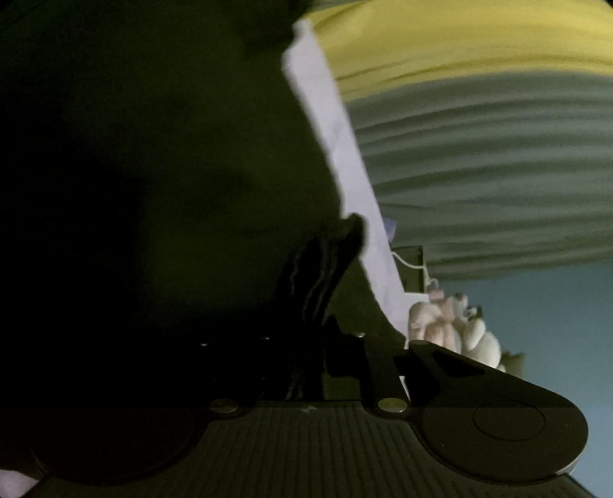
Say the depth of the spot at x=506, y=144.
35.6 in.
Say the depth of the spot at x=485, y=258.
56.9 in.
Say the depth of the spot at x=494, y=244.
53.2 in.
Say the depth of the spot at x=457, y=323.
26.6 in.
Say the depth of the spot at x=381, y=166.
45.9 in.
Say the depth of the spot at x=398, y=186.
48.4 in.
